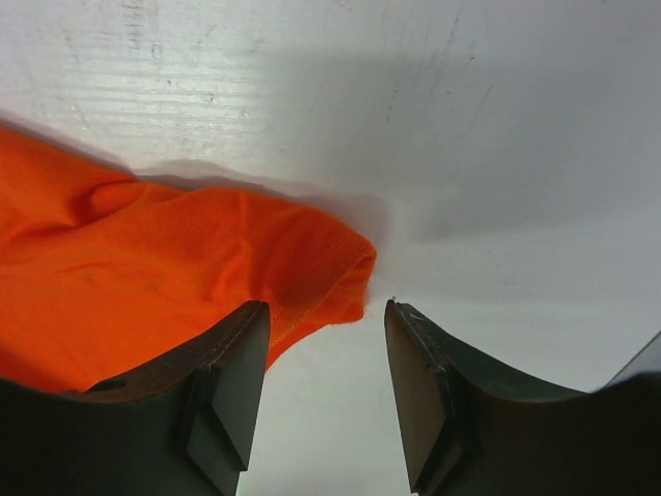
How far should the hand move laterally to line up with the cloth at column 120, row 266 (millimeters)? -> 80mm to the left
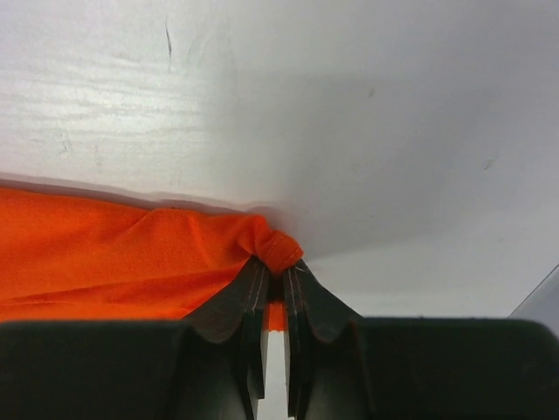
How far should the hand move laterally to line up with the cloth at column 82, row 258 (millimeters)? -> 72mm to the left
